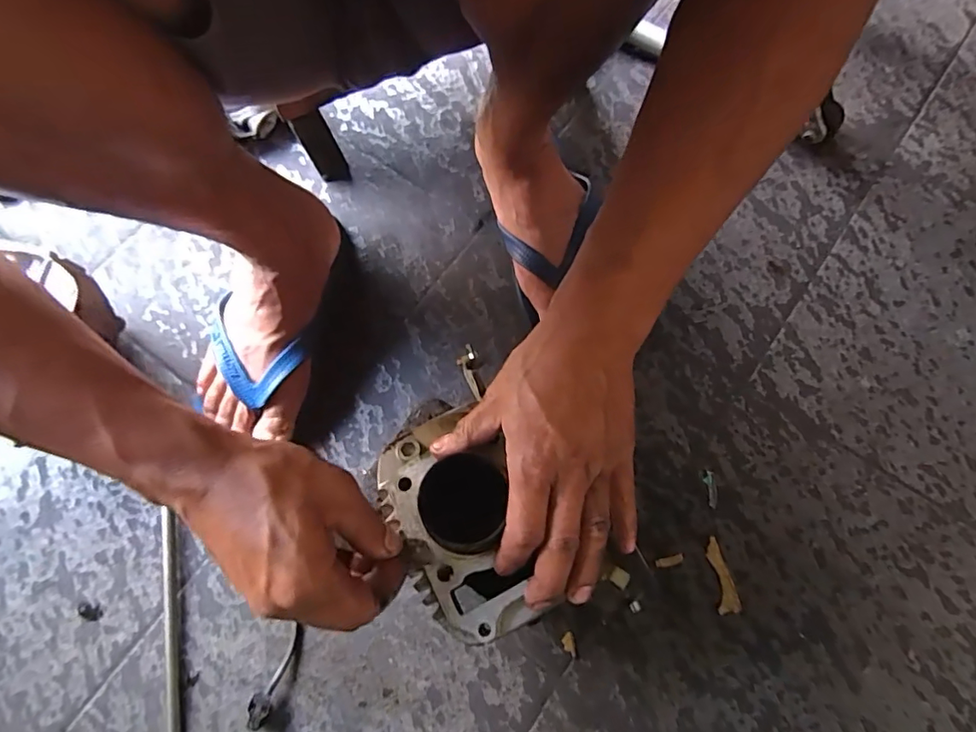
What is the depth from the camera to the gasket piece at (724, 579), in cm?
42.7
